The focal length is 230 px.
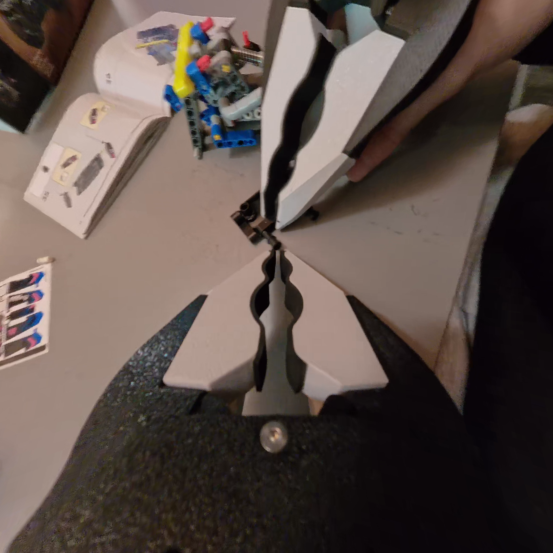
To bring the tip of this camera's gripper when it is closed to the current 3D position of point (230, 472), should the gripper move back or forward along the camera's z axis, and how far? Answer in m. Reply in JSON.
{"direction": "back", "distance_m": 0.108}

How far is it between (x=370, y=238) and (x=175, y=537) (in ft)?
0.493

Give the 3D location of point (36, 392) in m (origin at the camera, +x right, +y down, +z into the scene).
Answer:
(-0.177, 0.085, 0.171)

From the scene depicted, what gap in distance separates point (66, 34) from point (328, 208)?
398 mm

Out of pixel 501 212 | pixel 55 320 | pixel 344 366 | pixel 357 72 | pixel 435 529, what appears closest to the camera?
pixel 435 529

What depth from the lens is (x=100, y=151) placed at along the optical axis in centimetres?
20.9

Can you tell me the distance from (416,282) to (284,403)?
0.104 m

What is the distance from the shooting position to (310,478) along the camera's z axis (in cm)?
4.4

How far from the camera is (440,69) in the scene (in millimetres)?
87

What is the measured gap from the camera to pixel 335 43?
11.6 cm

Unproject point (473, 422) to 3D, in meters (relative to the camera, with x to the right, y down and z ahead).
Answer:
(0.104, 0.077, 0.122)

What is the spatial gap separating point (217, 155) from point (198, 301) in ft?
0.498

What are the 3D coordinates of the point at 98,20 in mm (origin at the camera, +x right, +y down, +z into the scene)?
(-227, -327, 296)

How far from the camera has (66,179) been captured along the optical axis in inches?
8.54

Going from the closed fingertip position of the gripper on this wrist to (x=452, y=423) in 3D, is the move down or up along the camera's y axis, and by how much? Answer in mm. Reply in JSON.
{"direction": "down", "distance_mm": 50}

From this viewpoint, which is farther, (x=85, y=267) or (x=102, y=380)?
(x=85, y=267)

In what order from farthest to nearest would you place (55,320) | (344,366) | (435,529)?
(55,320) > (344,366) > (435,529)

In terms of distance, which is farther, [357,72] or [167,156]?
[167,156]

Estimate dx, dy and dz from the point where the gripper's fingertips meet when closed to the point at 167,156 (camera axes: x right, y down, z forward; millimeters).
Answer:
(-97, -92, 54)

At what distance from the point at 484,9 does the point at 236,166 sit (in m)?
0.150

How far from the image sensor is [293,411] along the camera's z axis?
0.132 metres

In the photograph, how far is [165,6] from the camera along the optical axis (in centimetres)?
27.1

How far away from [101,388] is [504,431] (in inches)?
9.47

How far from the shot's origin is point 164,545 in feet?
0.121

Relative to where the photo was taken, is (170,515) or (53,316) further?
(53,316)

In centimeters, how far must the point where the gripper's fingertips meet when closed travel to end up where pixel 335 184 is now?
6.6

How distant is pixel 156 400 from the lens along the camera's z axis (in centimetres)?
6.0
